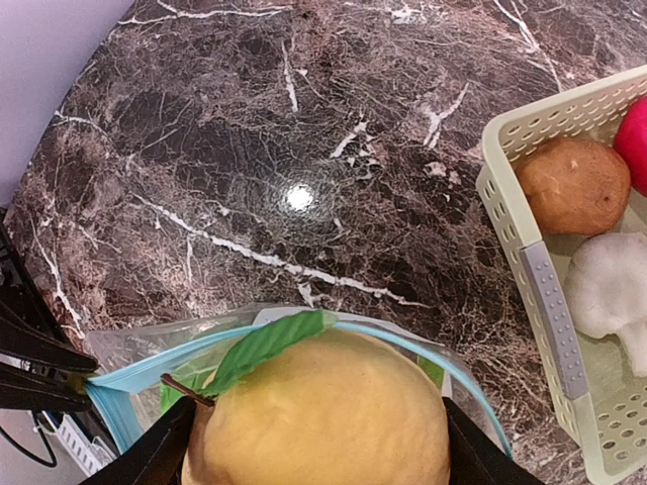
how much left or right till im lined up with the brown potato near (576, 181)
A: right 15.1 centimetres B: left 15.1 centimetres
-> A
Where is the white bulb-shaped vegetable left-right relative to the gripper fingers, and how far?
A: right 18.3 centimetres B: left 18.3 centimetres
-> A
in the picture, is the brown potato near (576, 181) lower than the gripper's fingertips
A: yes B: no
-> B
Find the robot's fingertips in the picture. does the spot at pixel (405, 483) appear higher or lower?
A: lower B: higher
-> A
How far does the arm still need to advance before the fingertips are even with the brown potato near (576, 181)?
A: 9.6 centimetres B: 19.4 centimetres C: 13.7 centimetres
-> A
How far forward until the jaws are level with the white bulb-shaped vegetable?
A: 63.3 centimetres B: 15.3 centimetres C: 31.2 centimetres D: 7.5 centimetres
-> D
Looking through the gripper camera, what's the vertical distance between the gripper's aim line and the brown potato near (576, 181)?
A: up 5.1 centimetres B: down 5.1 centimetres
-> A
